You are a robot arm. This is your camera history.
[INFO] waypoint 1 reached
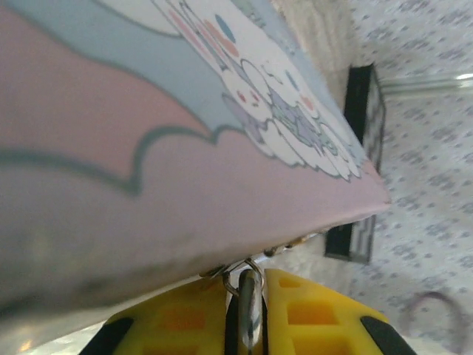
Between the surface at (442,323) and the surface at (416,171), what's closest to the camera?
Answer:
the surface at (442,323)
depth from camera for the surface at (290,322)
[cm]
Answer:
about 6.3cm
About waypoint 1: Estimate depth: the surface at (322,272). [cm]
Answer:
about 46.9cm
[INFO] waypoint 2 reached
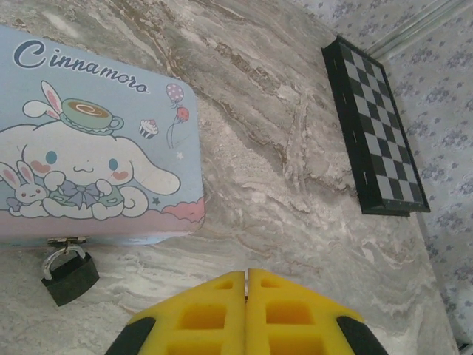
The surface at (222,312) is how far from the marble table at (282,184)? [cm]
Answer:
about 33.2cm
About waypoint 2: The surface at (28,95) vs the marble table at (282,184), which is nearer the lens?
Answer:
the surface at (28,95)
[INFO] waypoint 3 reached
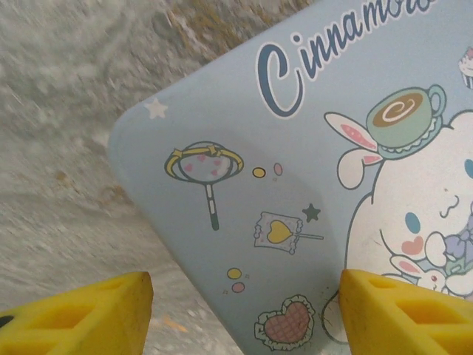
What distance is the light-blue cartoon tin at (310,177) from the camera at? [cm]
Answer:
about 9.8cm
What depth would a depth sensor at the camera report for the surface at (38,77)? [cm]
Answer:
about 14.2cm
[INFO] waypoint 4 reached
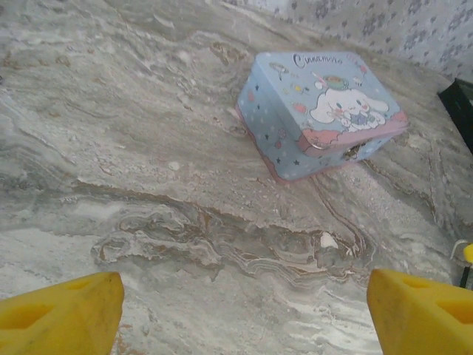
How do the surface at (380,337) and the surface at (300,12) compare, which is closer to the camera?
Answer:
the surface at (380,337)
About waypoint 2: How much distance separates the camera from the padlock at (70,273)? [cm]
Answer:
about 19.5cm
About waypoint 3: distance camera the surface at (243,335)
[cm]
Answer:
about 9.4cm
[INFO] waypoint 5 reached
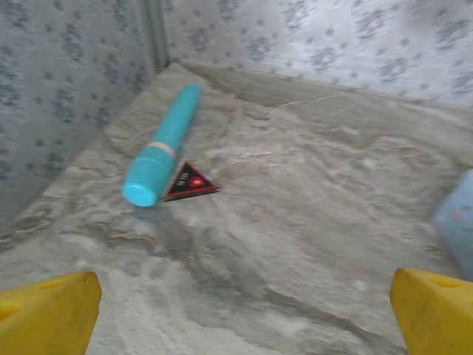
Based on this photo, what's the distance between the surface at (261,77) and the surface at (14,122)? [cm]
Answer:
about 37.6cm
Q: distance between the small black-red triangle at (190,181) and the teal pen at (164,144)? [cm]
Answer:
about 5.4cm
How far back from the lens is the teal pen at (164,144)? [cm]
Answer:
about 34.3cm
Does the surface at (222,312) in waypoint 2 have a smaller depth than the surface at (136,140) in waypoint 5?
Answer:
yep
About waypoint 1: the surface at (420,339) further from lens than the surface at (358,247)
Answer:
yep
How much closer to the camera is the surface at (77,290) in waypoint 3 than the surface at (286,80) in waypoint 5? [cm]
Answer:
44.4cm
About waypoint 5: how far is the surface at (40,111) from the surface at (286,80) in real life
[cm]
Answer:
about 38.3cm
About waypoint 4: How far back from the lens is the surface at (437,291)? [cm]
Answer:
about 7.3cm
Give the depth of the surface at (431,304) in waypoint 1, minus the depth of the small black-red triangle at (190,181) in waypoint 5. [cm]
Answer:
27.9cm
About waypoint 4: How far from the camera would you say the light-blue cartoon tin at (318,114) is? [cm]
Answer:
about 29.2cm
